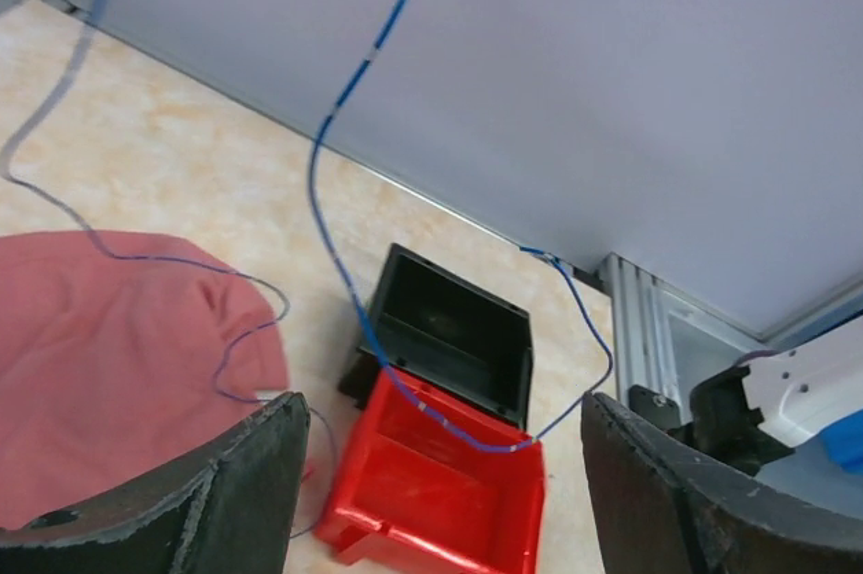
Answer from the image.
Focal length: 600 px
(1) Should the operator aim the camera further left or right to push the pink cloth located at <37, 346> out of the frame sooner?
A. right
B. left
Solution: A.
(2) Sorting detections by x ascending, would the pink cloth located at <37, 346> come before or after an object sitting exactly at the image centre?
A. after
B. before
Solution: B.
